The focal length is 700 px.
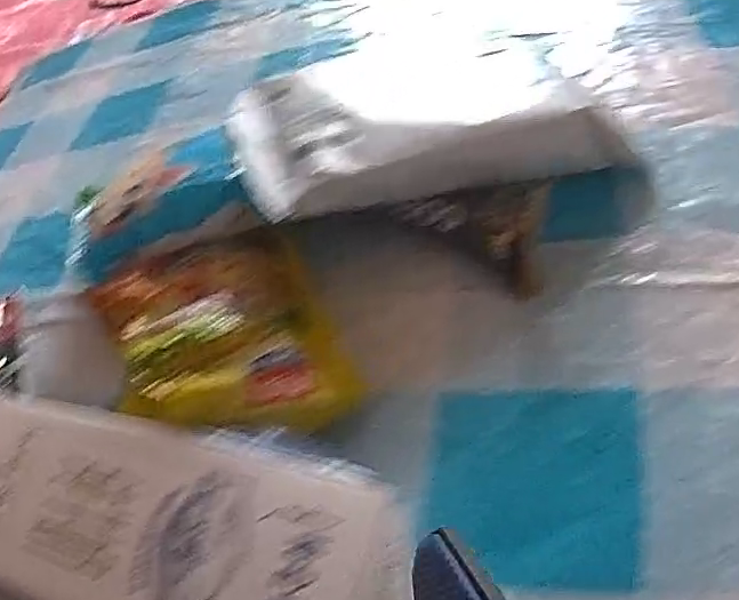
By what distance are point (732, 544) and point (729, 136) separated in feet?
0.50

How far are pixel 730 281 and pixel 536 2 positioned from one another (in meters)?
0.20

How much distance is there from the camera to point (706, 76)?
260 millimetres

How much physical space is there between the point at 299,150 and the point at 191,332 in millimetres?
68

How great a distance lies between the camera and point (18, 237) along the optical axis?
32.5 centimetres

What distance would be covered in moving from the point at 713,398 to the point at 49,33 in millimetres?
951

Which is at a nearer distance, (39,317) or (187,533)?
(187,533)

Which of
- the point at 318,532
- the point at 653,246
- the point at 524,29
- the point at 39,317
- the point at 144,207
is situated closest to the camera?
the point at 318,532

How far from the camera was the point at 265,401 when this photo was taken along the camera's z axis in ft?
0.61

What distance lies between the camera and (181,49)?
41.9cm

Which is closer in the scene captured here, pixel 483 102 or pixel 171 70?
pixel 483 102

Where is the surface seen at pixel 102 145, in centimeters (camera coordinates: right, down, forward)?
(-14.3, -8.7, 36.1)

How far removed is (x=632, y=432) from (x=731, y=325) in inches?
1.86

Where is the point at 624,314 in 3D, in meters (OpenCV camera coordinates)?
(0.076, 0.003, 0.199)

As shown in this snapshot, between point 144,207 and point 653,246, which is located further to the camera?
point 144,207

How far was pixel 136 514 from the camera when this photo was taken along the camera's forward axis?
0.16 meters

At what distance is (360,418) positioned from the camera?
19.9cm

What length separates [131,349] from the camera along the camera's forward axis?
0.20 metres

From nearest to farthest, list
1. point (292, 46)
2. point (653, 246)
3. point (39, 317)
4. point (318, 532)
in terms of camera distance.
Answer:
point (318, 532) < point (653, 246) < point (39, 317) < point (292, 46)

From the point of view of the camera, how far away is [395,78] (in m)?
0.25

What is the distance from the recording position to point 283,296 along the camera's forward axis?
0.21m

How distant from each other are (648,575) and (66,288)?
9.75 inches

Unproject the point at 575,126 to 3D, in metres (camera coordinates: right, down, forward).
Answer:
(0.069, -0.056, 0.218)
